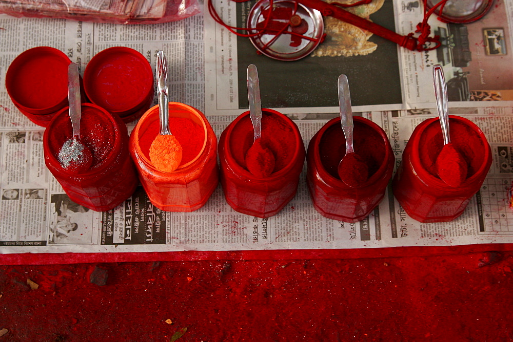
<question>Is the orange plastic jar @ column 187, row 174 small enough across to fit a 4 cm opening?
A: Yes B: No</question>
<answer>B</answer>
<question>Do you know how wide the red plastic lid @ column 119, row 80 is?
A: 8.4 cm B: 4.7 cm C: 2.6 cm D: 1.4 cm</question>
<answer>A</answer>
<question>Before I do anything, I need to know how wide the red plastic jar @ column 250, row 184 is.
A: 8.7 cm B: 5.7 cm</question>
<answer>A</answer>
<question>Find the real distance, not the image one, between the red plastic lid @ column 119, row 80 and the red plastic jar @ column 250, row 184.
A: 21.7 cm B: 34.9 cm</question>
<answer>A</answer>
